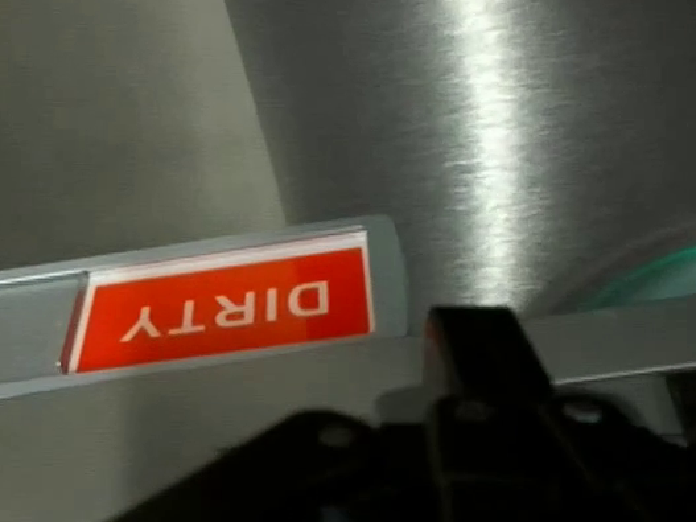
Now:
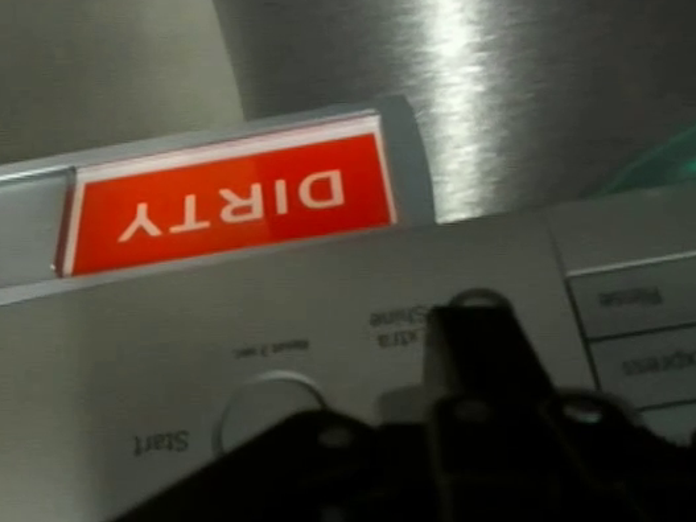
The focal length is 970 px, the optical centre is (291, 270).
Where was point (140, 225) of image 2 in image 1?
[142, 327]
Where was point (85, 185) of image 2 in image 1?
[95, 288]
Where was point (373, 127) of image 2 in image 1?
[360, 242]
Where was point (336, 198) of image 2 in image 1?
[321, 308]
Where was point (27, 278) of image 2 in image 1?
[36, 373]
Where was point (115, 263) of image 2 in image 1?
[116, 362]
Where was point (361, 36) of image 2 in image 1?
[360, 155]
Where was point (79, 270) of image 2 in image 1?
[83, 367]
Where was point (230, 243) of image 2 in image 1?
[222, 347]
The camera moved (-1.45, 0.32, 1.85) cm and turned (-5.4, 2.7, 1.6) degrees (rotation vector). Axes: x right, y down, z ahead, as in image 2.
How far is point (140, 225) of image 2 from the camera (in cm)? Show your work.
Match in image 1: (142, 327)
Lens distortion: small
Without the rotation = (142, 327) rotated by (5.4, -2.7, -1.6) degrees = (95, 240)
Disparity in x = 95 - 140 = -45 px
Pixels from centre = 95 - 291 = -196 px
Depth = (focal length * move right - pixels from centre * move ahead) / disparity = (970 * (-1.45) - (-196) * 1.85) / (-45) = (-1406.5 - (-362.6)) / (-45) = -1043.9 / (-45) = 23.2 cm
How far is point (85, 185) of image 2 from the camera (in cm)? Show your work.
Match in image 1: (95, 288)
Lens distortion: small
Without the rotation = (95, 288) rotated by (5.4, -2.7, -1.6) degrees = (46, 202)
Disparity in x = 46 - 85 = -39 px
Pixels from centre = 46 - 291 = -245 px
Depth = (focal length * move right - pixels from centre * move ahead) / disparity = (970 * (-1.45) - (-245) * 1.85) / (-39) = (-1406.5 - (-453.25)) / (-39) = -953.25 / (-39) = 24.4 cm
